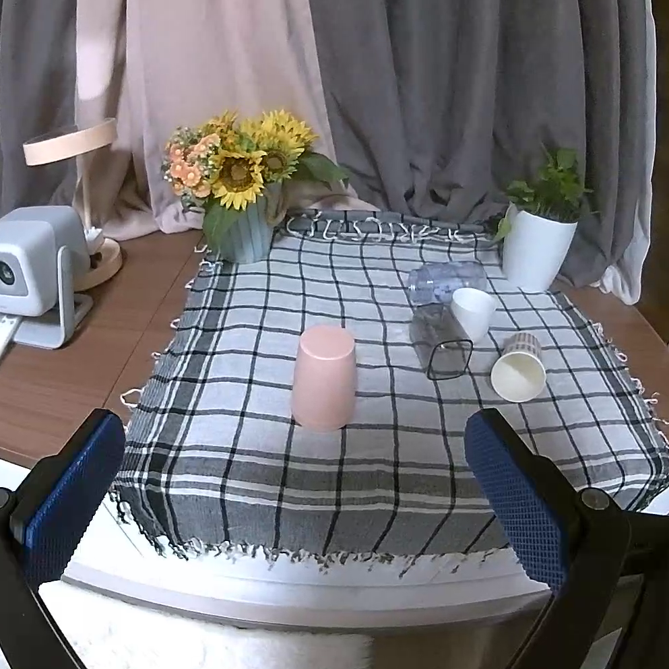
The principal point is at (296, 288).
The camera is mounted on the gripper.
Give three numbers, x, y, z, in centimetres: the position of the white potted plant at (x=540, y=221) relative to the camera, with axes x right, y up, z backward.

[42.6, 12.5, -61.7]

